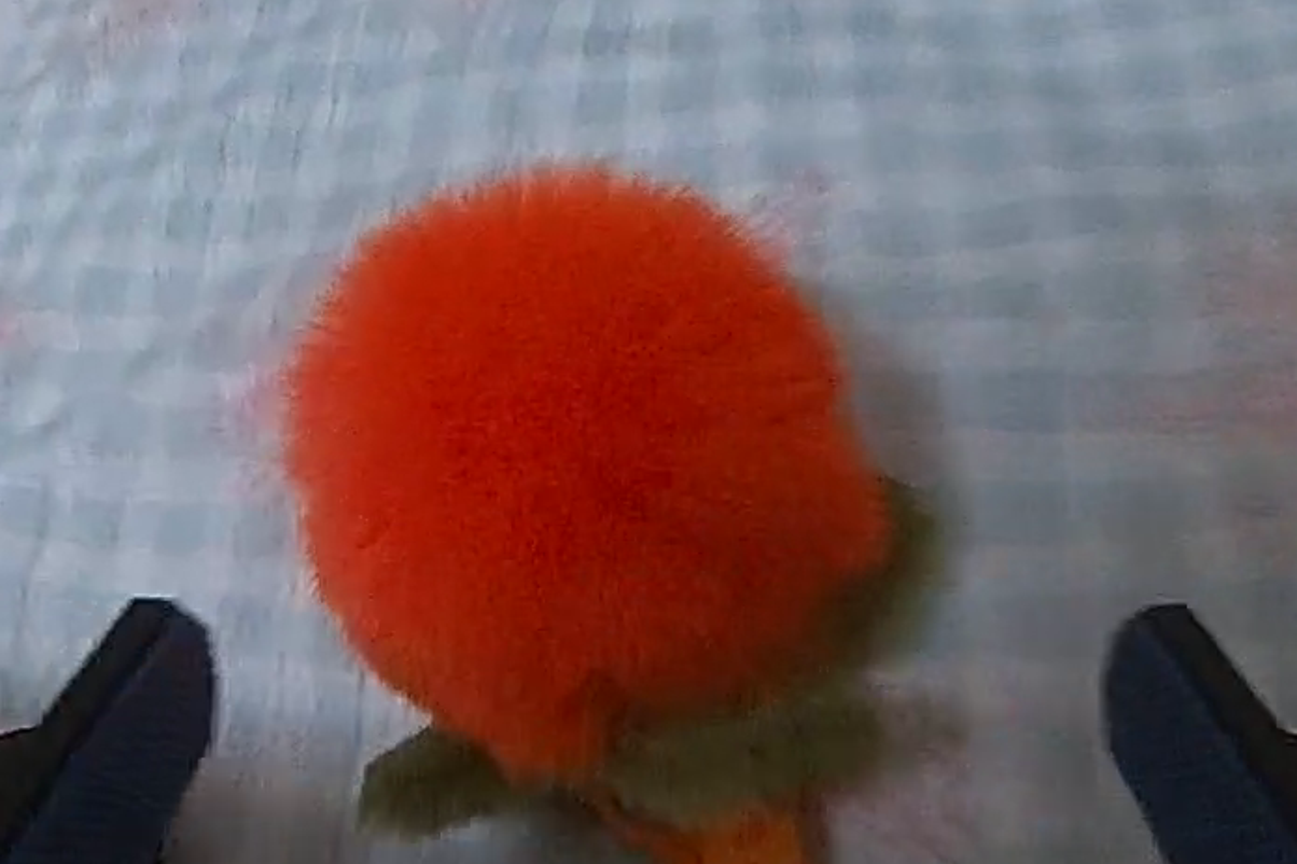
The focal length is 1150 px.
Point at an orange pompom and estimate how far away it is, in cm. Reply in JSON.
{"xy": [581, 478], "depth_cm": 13.1}
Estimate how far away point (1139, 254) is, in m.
0.187
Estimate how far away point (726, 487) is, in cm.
13.1
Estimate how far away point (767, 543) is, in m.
0.132
